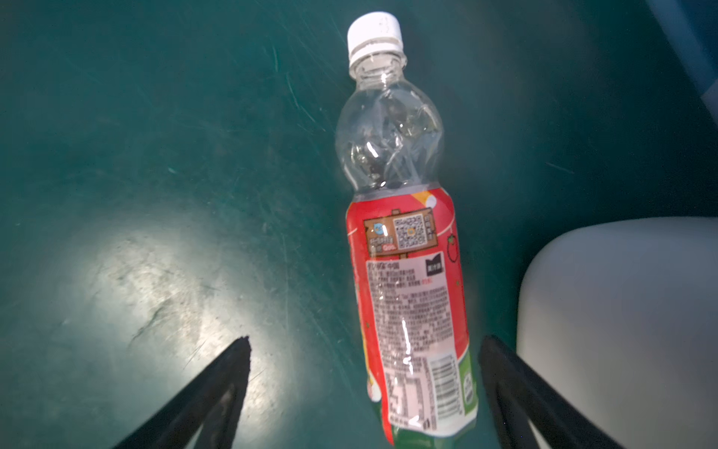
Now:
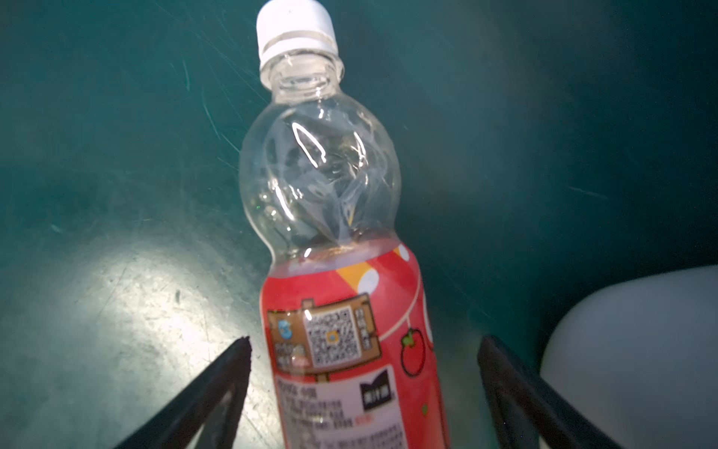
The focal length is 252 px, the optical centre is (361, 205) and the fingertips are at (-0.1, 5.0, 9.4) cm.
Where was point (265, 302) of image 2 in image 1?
[355, 217]
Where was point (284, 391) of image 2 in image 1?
[374, 269]
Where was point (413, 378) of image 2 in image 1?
[453, 263]
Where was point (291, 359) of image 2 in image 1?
[382, 247]
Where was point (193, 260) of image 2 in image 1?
[277, 201]
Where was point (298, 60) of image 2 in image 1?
[378, 58]
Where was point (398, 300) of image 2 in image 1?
[446, 215]
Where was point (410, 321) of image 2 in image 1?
[452, 230]
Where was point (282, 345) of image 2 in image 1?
[376, 239]
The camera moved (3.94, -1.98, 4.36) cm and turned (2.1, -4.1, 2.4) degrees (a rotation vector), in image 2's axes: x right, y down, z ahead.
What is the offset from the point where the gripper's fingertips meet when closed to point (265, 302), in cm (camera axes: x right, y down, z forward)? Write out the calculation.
Match in image 1: (355, 217)
Lens distortion: small
Without the rotation = (355, 217) rotated by (-2.1, 4.1, -2.4) degrees = (374, 226)
Disparity in x = 374 - 265 = 109 px
Pixels from centre = 374 - 361 = 13 px
Depth = (focal length * move right - pixels from centre * move ahead) / disparity = (252 * 3.94 - 13 * 4.36) / 109 = (992.88 - 56.68) / 109 = 936.2 / 109 = 8.6 cm
Right of the camera ~ -3.3 cm
Down from the camera ~ 3.1 cm
From the fingertips = (right, down, depth) - fingertips = (-3.3, 3.1, 8.6) - (-0.1, 5.0, 9.4) = (-3.2, -1.9, -0.8) cm
Between the fingers? no
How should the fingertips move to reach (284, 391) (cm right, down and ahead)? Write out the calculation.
Match in image 1: (374, 269)
Lens distortion: small
Without the rotation = (374, 269) rotated by (-2.1, 4.1, -2.4) degrees = (395, 278)
Disparity in y = 278 - 391 = -113 px
Pixels from centre = 278 - 205 = 73 px
Depth = (focal length * move down - pixels from centre * move ahead) / disparity = (252 * (-1.98) - 73 * 4.36) / (-113) = (-498.96 - 318.28) / (-113) = -817.24 / (-113) = 7.2 cm
Right of the camera ~ -2.2 cm
Down from the camera ~ 5.0 cm
From the fingertips = (right, down, depth) - fingertips = (-2.2, 5.0, 7.2) - (-0.1, 5.0, 9.4) = (-2.1, 0.0, -2.2) cm
Between the fingers? maybe
